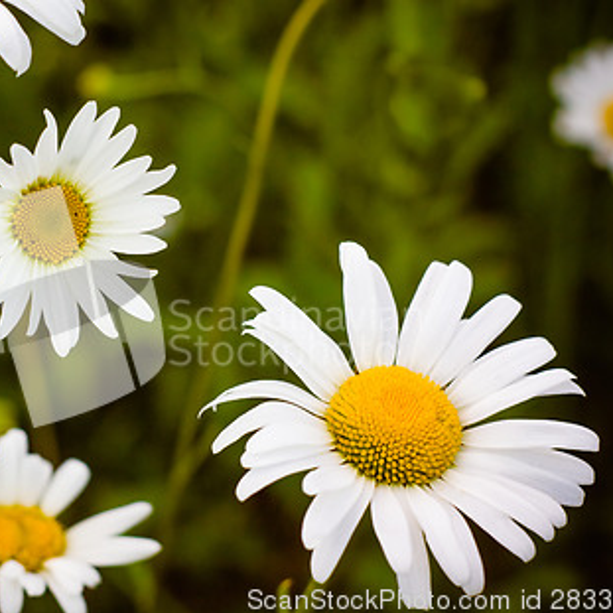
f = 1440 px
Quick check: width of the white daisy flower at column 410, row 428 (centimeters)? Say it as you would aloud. five centimetres
